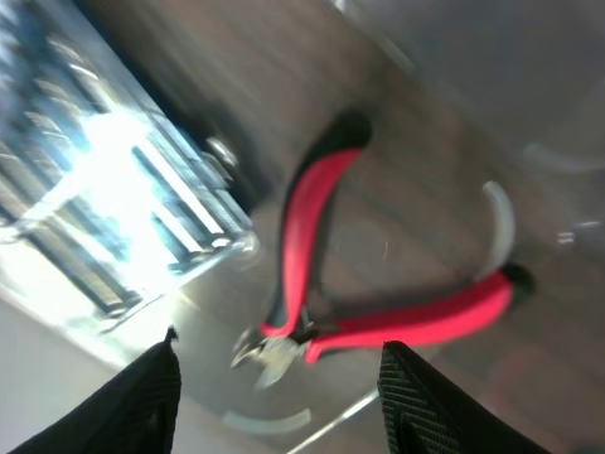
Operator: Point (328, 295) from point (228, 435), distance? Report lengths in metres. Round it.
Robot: around 0.09m
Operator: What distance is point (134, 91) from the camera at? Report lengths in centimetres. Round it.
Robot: around 12cm
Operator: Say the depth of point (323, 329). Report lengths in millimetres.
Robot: around 162mm
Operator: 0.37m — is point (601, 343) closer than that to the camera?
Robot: yep
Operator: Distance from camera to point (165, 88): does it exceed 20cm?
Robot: nope
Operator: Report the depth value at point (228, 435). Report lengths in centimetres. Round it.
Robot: around 19cm
